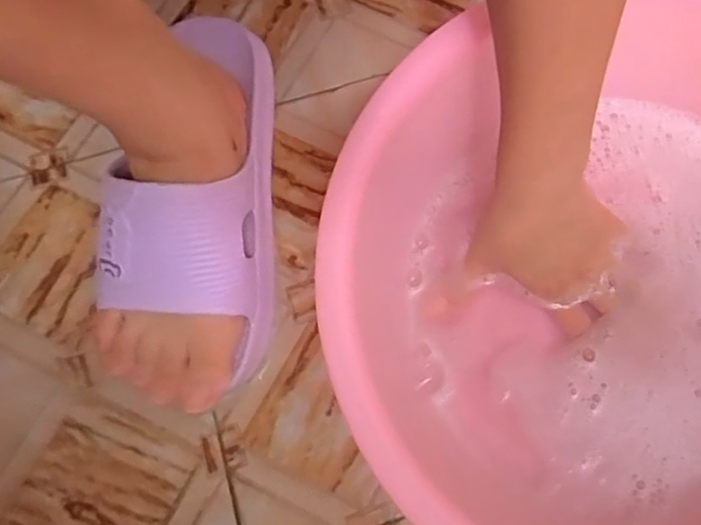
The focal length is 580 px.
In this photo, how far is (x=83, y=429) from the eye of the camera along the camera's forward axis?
41.1cm

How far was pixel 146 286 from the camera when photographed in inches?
14.48

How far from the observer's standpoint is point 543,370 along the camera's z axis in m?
0.350

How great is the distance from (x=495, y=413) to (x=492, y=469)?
32mm

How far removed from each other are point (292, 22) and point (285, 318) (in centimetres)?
23.2

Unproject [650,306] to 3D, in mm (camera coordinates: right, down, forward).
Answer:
(191, 28, 343)

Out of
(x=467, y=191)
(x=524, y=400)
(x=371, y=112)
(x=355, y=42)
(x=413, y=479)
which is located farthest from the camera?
(x=355, y=42)

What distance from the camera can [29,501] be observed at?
1.332 ft

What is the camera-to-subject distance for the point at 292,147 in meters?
0.440

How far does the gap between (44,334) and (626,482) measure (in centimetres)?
38.3

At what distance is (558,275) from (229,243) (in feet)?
0.664

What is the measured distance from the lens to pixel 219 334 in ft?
1.247

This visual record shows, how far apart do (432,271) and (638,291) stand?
0.134 m

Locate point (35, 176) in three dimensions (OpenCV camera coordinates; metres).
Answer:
(-0.215, -0.061, 0.466)

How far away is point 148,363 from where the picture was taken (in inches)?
15.13

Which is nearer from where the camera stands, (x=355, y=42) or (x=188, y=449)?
(x=188, y=449)

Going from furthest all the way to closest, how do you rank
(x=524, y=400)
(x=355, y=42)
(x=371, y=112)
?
(x=355, y=42), (x=524, y=400), (x=371, y=112)

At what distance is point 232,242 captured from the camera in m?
0.373

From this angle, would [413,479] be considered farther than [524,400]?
No

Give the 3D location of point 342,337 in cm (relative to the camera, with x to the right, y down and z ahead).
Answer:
(-0.2, 3.6, 28.5)

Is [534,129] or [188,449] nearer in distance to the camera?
[534,129]

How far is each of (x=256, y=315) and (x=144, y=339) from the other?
0.214 ft

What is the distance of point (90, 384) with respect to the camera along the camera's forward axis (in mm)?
419
